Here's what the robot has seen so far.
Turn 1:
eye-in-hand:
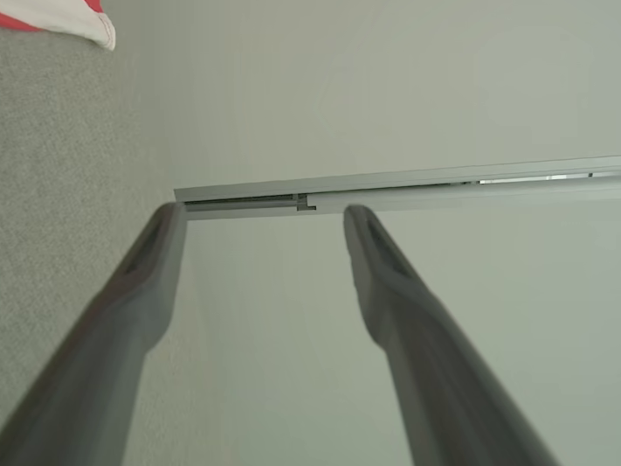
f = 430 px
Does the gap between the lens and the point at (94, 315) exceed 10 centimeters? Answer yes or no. No.
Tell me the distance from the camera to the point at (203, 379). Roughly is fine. Around 47 centimeters.
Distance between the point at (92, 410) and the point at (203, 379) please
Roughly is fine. Around 43 centimeters.
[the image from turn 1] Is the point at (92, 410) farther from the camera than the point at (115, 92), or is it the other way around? The point at (115, 92).
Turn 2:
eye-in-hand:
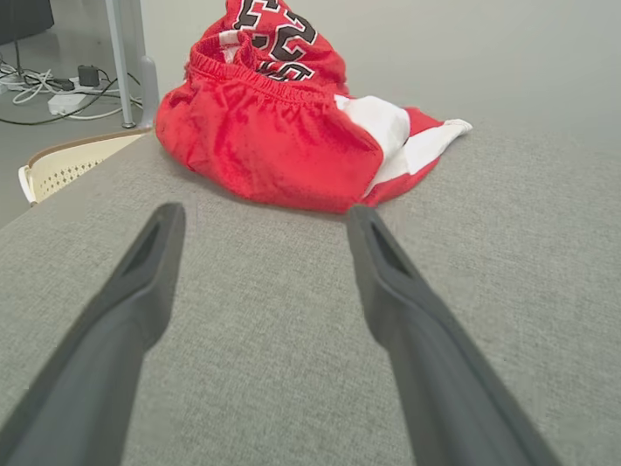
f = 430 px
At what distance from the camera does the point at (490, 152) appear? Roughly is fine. Around 37 centimeters.
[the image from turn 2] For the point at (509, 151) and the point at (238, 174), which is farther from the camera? The point at (509, 151).
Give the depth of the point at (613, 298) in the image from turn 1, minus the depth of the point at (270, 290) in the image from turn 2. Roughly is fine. 41 centimeters.
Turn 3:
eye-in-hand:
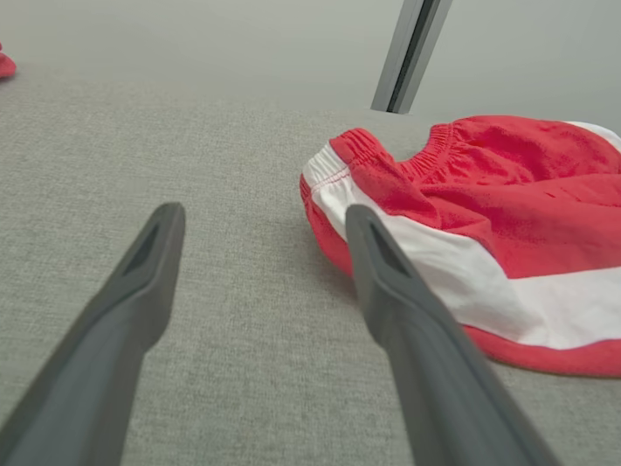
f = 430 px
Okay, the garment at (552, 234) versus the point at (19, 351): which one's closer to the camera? The point at (19, 351).
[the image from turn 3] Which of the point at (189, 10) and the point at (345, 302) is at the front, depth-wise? The point at (345, 302).
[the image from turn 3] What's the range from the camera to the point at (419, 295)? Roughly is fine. Around 8 centimeters.
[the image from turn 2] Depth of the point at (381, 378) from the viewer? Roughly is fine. Around 20 centimeters.
